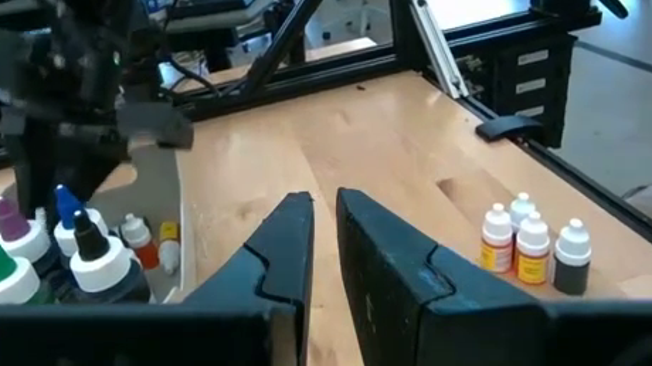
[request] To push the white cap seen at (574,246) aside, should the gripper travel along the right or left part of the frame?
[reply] right
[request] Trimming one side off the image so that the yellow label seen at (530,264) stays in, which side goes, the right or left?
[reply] left
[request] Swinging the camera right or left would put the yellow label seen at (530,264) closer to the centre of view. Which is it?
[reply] right
